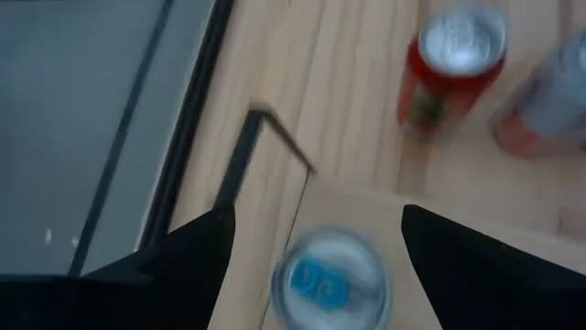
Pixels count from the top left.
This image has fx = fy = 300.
Putting the red can at column 456, row 51 and the grey can at column 330, row 283 in a lunchbox without changing their sideways order in the image, on which side does the grey can at column 330, row 283 end up: left or right?
=> Left
If the picture were rotated 270 degrees clockwise, would the red can at column 456, row 51 appear above or below the grey can at column 330, row 283?
=> Above
